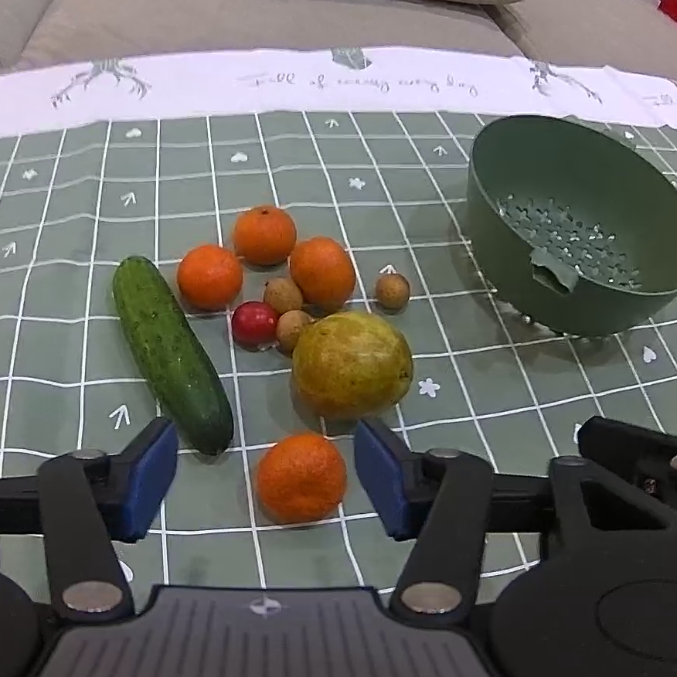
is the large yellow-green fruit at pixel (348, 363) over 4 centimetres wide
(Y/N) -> Y
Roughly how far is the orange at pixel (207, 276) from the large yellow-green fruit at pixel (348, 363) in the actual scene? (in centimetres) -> The distance is about 11.8 centimetres.
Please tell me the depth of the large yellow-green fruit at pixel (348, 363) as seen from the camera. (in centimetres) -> 29.4 centimetres, roughly.
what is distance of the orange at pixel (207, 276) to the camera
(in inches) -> The camera is 14.4 inches from the orange at pixel (207, 276).
